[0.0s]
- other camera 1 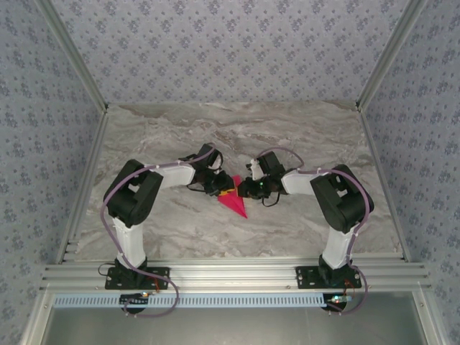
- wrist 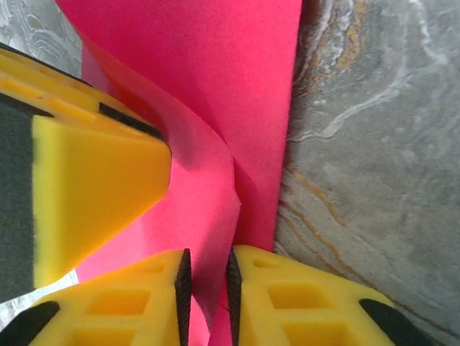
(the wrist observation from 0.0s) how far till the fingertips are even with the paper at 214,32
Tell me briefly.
0.7 inches or so.

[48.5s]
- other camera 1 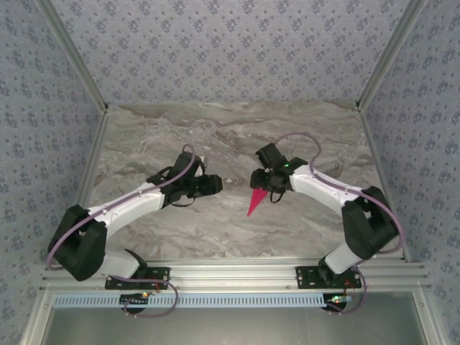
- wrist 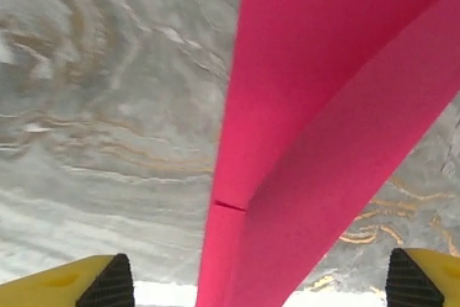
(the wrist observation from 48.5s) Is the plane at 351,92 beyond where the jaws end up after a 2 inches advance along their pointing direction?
Yes

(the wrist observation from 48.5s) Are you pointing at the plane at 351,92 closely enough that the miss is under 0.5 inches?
No

